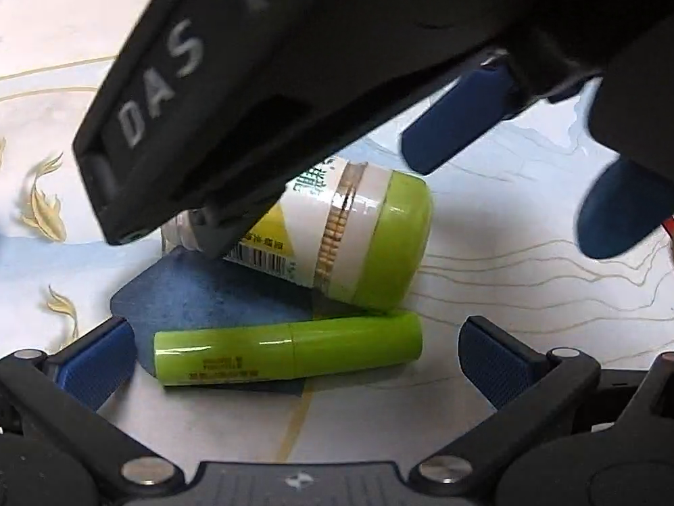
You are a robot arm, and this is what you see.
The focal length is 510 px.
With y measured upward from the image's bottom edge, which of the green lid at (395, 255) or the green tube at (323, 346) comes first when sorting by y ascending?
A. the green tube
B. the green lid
A
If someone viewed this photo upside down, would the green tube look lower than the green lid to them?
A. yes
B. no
B
